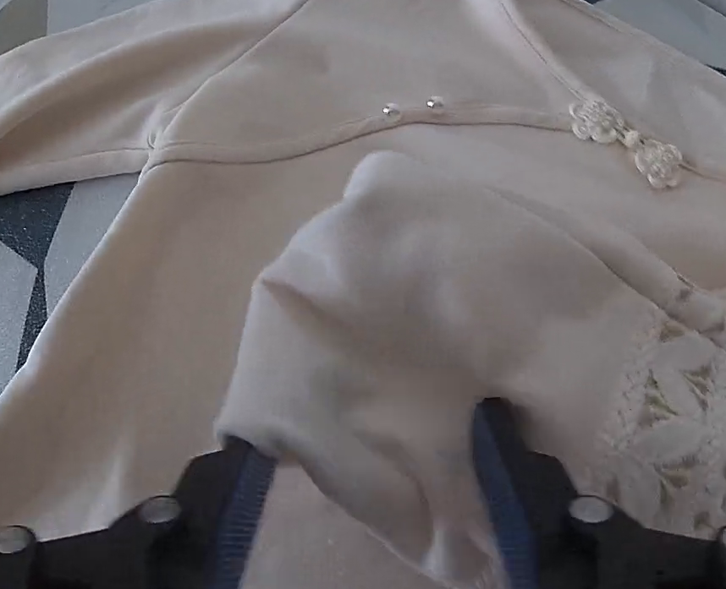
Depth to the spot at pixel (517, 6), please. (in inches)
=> 9.6
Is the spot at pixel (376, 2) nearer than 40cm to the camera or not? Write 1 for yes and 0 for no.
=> 1
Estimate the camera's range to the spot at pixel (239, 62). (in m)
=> 0.227
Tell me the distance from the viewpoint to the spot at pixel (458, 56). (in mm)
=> 239
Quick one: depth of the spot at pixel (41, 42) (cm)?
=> 23.9
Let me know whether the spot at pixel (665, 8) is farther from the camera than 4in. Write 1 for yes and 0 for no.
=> 1
